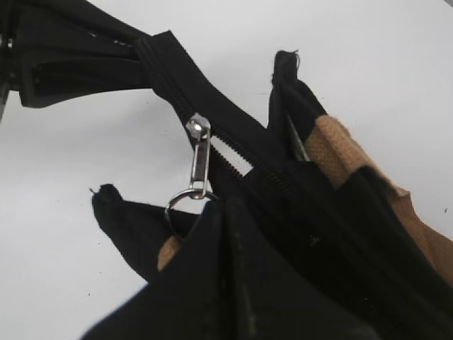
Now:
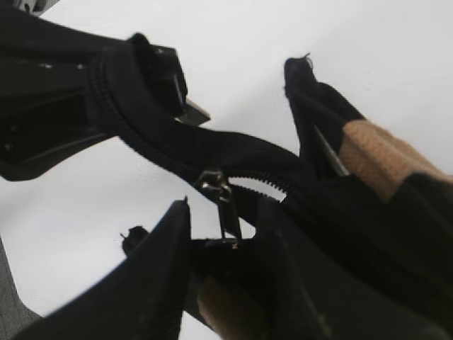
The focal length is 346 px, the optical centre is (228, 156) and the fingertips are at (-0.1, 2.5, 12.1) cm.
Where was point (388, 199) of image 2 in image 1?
[339, 185]
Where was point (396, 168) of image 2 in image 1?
[352, 159]
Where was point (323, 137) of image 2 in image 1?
[294, 126]
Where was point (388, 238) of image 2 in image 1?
[336, 214]
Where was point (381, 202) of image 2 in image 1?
[332, 188]
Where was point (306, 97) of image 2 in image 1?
[289, 88]
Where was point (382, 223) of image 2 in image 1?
[333, 203]
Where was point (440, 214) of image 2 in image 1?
[379, 201]
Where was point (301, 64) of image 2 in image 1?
[290, 58]
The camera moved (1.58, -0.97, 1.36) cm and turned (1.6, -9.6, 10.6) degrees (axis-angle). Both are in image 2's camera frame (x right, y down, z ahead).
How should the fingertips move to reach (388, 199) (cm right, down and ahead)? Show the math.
Same point in image 1: (339, 185)
Lens distortion: small
Corrected for the turn = (339, 185) rotated by (-1.6, 9.6, -10.6) degrees = (412, 169)
Parallax in y = 169 − 199 = -30 px
Pixels from centre = 169 − 156 = 13 px
Depth = (focal length × move down − pixels from centre × move ahead) / parallax = (346 × (-0.97) − 13 × 1.36) / (-30) = (-335.62 − 17.68) / (-30) = -353.3 / (-30) = 11.8 cm
Right of the camera = (x − centre x) × depth / focal length = (388 − 228) × 11.8 / 346 = 5.5 cm
Down from the camera = (y − centre y) × depth / focal length = (199 − 156) × 11.8 / 346 = 1.5 cm
Offset = (right, down, depth) − fingertips = (5.5, 1.5, 11.8) − (-0.1, 2.5, 12.1) = (5.6, -1.0, -0.3) cm
If I closed now, would that point be between the fingertips? no
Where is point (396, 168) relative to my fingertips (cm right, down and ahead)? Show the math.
Same point in image 1: (352, 159)
Lens distortion: small
Corrected for the turn = (352, 159) rotated by (-1.6, 9.6, -10.6) degrees = (421, 139)
Parallax in y = 139 − 168 = -29 px
Pixels from centre = 139 − 156 = -17 px
Depth = (focal length × move down − pixels from centre × move ahead) / parallax = (346 × (-0.97) − (-17) × 1.36) / (-29) = (-335.62 − (-23.12)) / (-29) = -312.5 / (-29) = 10.8 cm
Right of the camera = (x − centre x) × depth / focal length = (396 − 228) × 10.8 / 346 = 5.2 cm
Down from the camera = (y − centre y) × depth / focal length = (168 − 156) × 10.8 / 346 = 0.4 cm
Offset = (right, down, depth) − fingertips = (5.2, 0.4, 10.8) − (-0.1, 2.5, 12.1) = (5.3, -2.1, -1.3) cm
If I closed now, would that point be between the fingertips? no
